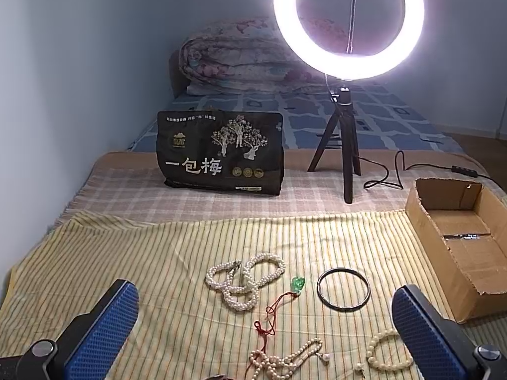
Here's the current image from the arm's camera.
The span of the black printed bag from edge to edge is 0.144 metres.
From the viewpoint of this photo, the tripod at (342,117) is 0.525 metres away.
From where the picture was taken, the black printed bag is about 0.549 metres away.
